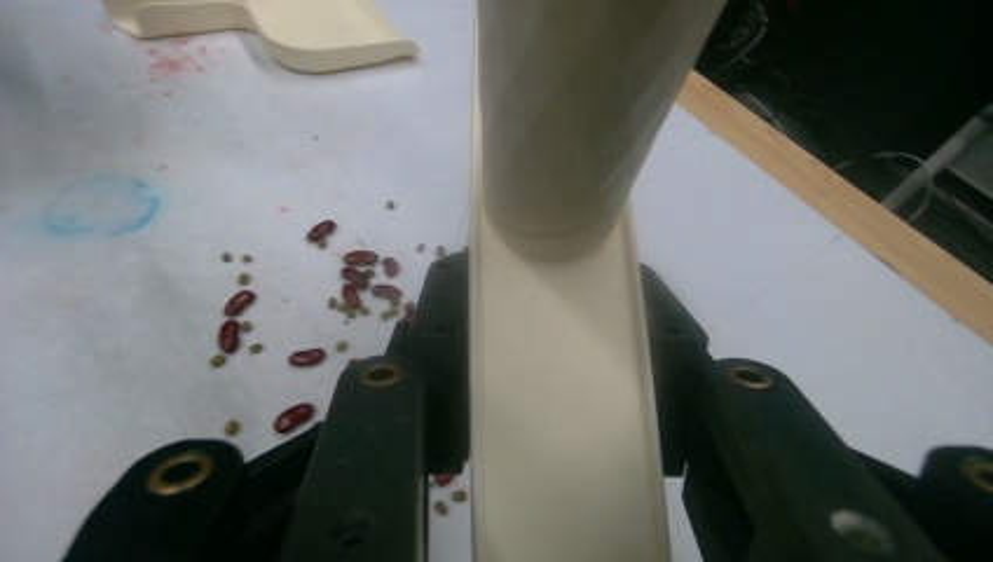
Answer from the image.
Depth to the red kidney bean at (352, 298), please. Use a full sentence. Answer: Seen from the camera, the red kidney bean at (352, 298) lies at a depth of 24.3cm.
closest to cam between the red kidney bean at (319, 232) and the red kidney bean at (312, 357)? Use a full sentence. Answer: Between the red kidney bean at (319, 232) and the red kidney bean at (312, 357), the one that comes first in depth is the red kidney bean at (312, 357).
